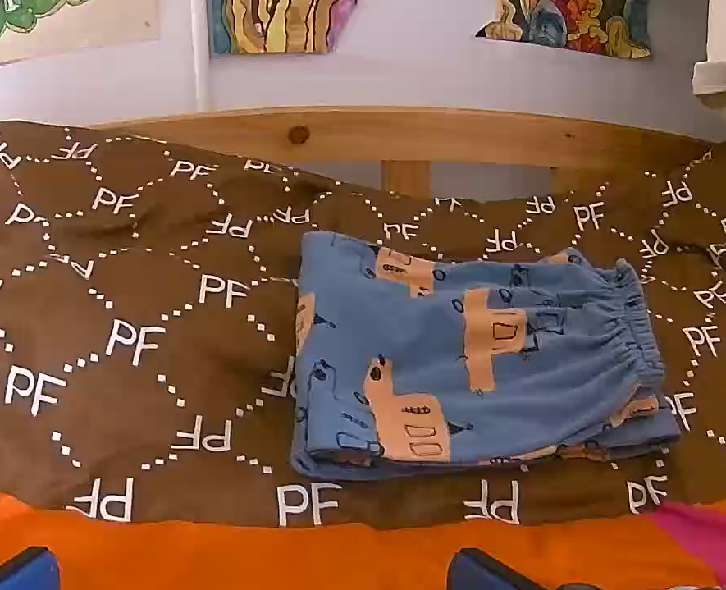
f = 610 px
blue pants visible?
Yes.
